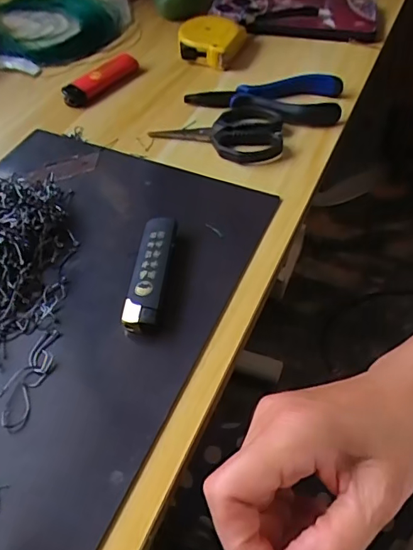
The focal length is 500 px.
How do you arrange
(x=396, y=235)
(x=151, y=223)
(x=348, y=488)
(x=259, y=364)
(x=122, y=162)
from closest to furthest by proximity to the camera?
(x=348, y=488) → (x=151, y=223) → (x=122, y=162) → (x=259, y=364) → (x=396, y=235)

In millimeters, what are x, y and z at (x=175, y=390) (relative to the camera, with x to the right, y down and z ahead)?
(-16, 58, 247)

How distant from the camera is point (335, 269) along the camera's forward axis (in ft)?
4.517

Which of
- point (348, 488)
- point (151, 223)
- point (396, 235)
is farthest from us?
point (396, 235)

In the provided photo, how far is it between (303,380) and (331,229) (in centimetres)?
49.3

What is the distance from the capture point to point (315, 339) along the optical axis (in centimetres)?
125.0

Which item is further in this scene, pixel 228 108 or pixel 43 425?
pixel 228 108

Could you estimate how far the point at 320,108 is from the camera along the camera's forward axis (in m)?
0.391

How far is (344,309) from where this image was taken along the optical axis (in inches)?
49.99

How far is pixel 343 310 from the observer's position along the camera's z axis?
1.267m

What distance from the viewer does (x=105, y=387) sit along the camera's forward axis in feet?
0.821

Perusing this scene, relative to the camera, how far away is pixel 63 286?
0.948 feet

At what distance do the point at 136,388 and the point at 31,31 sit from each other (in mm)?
409

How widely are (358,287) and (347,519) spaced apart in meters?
1.152

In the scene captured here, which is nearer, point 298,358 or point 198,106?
point 198,106

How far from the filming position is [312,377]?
119.8 cm

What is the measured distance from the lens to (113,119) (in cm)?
39.3

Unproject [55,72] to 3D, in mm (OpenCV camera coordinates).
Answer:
(-134, -180, 444)

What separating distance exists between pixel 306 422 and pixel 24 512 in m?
0.127

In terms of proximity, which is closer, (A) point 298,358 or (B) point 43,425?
(B) point 43,425

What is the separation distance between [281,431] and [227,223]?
14.7 centimetres

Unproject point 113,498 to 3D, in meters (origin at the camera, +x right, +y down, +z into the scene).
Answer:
(-0.040, 0.096, 0.214)

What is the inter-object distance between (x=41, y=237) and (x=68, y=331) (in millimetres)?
67
